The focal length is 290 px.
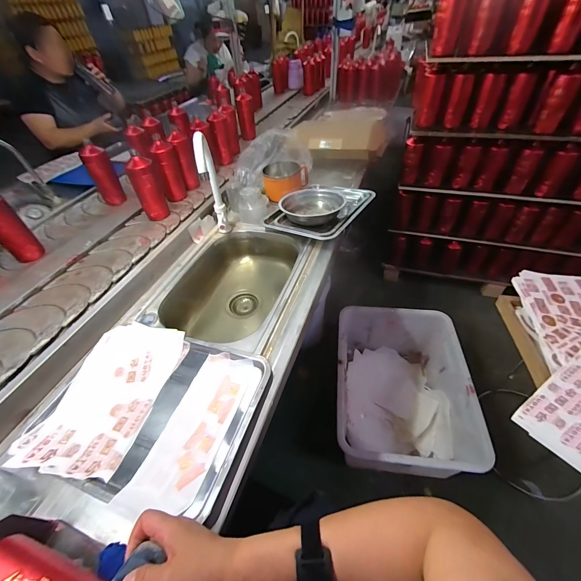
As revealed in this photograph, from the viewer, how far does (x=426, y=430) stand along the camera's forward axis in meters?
1.075

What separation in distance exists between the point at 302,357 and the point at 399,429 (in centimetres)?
48.1

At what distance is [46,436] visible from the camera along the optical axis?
1.640 ft

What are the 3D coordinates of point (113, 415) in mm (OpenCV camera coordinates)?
(-320, 225, 521)

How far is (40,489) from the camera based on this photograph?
0.458 meters

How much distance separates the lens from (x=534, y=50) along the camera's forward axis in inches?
36.69

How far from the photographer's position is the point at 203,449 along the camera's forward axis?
465mm

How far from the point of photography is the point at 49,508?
1.415 feet

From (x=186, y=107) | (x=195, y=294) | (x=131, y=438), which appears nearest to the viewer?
(x=131, y=438)

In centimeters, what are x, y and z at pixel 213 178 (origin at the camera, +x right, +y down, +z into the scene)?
(-21.3, -31.0, 79.7)

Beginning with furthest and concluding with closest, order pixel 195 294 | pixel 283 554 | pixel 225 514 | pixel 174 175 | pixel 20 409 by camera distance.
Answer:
pixel 174 175
pixel 195 294
pixel 20 409
pixel 225 514
pixel 283 554

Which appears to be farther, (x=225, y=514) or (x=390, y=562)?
(x=225, y=514)

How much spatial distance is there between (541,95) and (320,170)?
2.684 feet

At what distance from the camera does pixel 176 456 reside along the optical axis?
1.493 feet

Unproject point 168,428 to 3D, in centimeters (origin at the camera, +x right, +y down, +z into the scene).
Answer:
(-20.8, 23.5, 49.3)

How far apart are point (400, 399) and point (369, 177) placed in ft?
3.663

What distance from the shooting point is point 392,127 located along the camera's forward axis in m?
2.358

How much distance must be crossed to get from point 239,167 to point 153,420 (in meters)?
0.835

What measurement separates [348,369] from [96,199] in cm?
116.2

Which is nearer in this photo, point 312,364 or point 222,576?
point 222,576

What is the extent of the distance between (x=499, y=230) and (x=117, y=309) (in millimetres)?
1568

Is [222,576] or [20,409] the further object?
[20,409]

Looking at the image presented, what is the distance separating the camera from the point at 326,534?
30.6 centimetres
